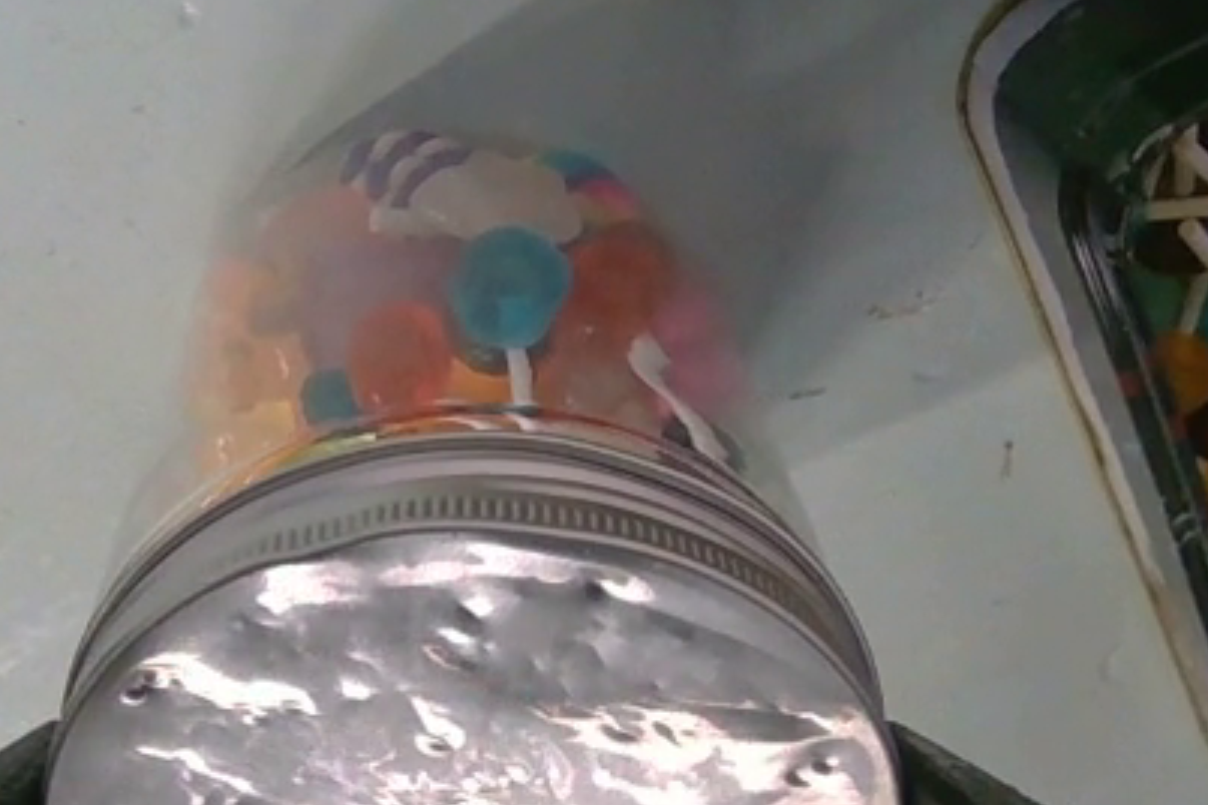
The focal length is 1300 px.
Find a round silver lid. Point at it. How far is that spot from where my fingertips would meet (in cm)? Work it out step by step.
Where the fingertips would meet: pixel (469, 746), depth ≈ 14.9 cm
Round silver lid: pixel (479, 782), depth ≈ 11.5 cm
Ahead = object depth - fingertip depth = 11.5 - 14.9 = -3.4 cm
Right of the fingertips ≈ 0.1 cm
Down from the fingertips ≈ -0.1 cm
Total distance = √(ahead² + right² + down²) = √((-3.4)² + 0.1² + (-0.1)²) = 3.4 cm
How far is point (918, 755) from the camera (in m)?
0.125
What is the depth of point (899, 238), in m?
0.194
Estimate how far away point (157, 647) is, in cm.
11.0
